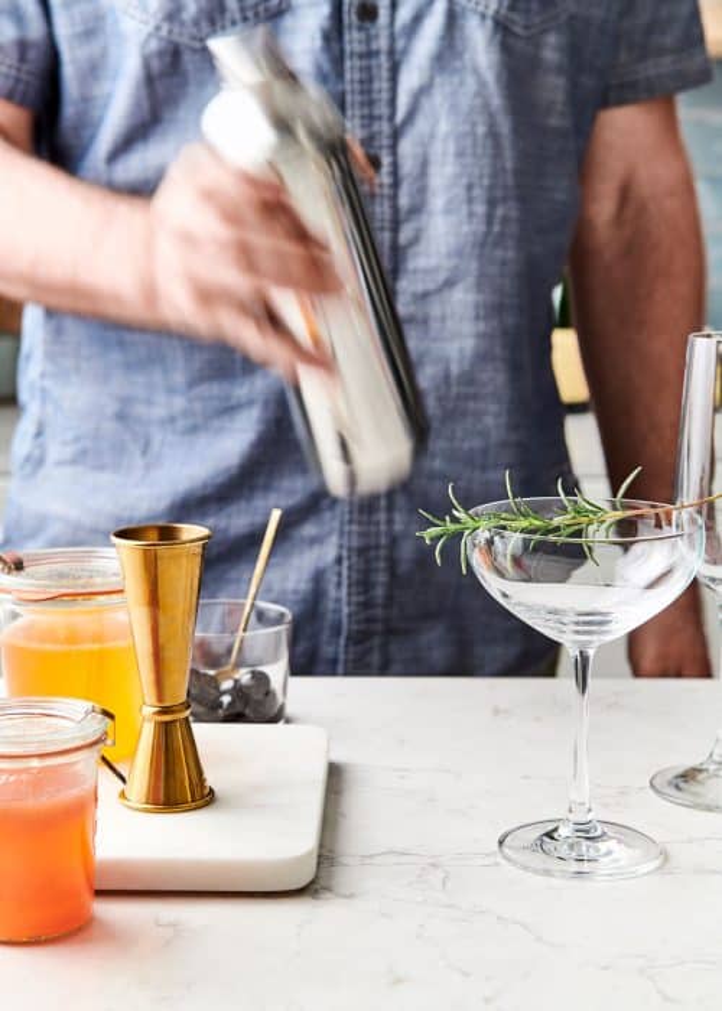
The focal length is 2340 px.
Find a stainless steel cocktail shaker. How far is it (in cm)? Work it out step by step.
Location: (350, 319)
Edges: (254, 33), (389, 484)
Size in pixels = sqrt((389 - 254)^2 + (484 - 33)^2) = 471 px
Physical size ≈ 21.1 cm
Distance from the camera = focal length * physical size / size in pixels = 2340 * 21.1 / 471 = 104.8 cm
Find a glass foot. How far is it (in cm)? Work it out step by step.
Location: (581, 851)
Edges: (498, 845), (663, 855)
Size in pixels = sqrt((663 - 498)^2 + (855 - 845)^2) = 165 px
Physical size ≈ 7.3 cm
Distance from the camera = focal length * physical size / size in pixels = 2340 * 7.3 / 165 = 103.5 cm
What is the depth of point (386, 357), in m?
1.05
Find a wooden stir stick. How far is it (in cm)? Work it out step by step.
Location: (251, 592)
Edges: (224, 680), (279, 509)
Size in pixels = sqrt((279 - 224)^2 + (680 - 509)^2) = 180 px
Physical size ≈ 9.5 cm
Distance from the camera = focal length * physical size / size in pixels = 2340 * 9.5 / 180 = 123.5 cm
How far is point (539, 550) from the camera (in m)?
1.00
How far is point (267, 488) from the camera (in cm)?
151.0
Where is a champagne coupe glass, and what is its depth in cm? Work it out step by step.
Location: (584, 623)
Edges: (575, 877), (610, 501)
Size in pixels = sqrt((610 - 575)^2 + (877 - 501)^2) = 378 px
Physical size ≈ 16.3 cm
Distance from the camera = focal length * physical size / size in pixels = 2340 * 16.3 / 378 = 100.9 cm
